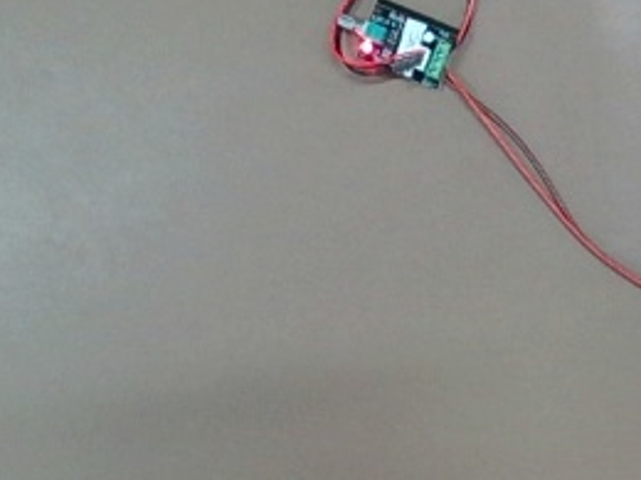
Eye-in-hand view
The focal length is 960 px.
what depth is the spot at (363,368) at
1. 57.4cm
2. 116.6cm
1
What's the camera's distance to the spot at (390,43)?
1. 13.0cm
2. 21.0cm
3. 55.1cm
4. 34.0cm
3
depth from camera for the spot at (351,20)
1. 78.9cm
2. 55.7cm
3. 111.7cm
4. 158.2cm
2
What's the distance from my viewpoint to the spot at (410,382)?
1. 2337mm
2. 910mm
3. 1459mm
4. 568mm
4
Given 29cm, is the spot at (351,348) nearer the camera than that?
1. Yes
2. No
2
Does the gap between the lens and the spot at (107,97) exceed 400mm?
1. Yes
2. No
1
